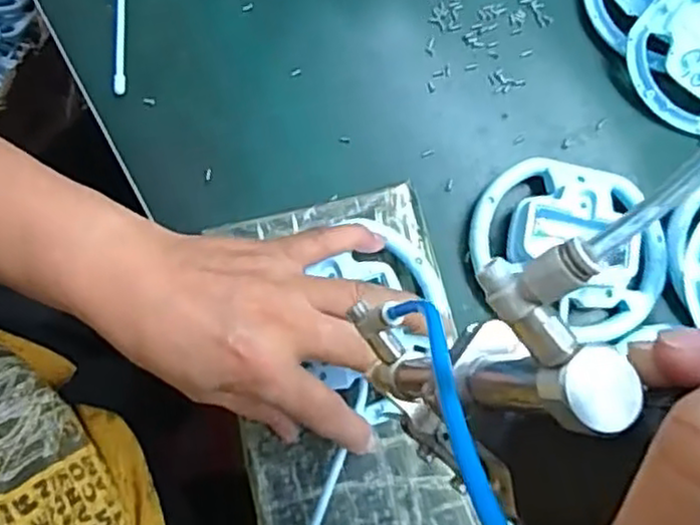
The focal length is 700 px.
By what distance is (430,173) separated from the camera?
424 mm

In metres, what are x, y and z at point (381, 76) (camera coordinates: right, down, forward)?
(0.019, -0.117, 0.429)

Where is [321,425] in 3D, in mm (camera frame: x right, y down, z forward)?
(-14, 71, 329)

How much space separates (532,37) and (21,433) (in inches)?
14.45

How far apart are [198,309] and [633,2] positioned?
0.336 meters

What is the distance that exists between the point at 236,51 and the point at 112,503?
0.877 ft

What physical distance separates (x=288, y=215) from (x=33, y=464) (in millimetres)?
177

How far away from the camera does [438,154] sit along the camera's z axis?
42.6 centimetres

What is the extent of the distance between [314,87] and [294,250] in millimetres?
134

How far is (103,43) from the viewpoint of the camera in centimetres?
41.3

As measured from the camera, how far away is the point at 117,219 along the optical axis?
31.4 centimetres

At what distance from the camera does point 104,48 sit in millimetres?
413

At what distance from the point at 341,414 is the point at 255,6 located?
0.261 m

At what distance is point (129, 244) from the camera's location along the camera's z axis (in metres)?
0.309

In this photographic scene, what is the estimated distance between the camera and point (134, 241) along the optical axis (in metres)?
0.311

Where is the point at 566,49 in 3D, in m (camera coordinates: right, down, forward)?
(0.135, -0.135, 0.443)

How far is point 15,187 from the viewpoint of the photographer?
11.68 inches

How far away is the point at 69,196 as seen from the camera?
0.306m
